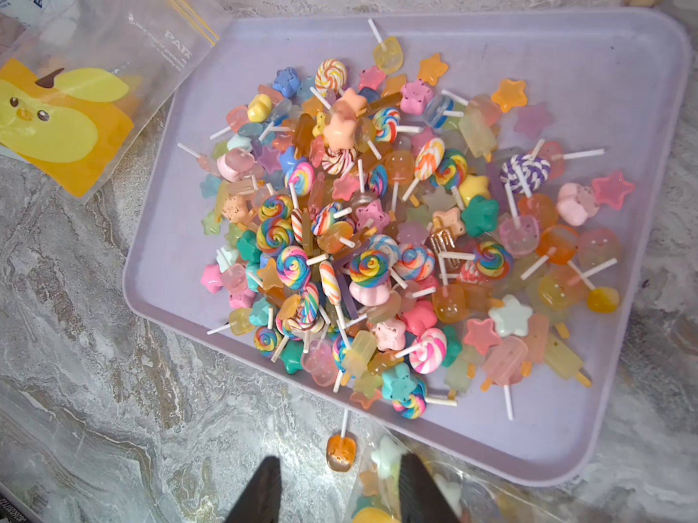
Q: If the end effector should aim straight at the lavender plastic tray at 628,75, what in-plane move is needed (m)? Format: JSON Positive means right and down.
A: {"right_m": 0.177, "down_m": -0.106}
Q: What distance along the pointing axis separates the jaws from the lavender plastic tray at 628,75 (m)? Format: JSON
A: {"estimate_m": 0.172}
